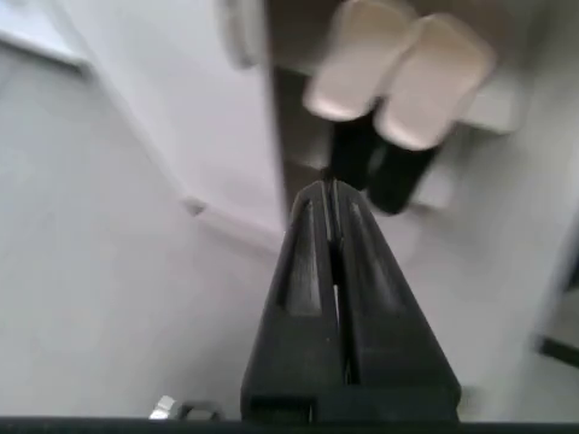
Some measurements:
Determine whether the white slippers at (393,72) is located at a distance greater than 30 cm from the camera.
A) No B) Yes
B
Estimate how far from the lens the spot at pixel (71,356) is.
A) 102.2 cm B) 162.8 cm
A
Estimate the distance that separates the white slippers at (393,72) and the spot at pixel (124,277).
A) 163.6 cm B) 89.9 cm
B
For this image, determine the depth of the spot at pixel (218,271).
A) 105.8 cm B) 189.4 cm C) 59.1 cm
A
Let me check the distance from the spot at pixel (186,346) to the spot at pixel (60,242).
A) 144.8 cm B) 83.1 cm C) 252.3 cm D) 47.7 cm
D
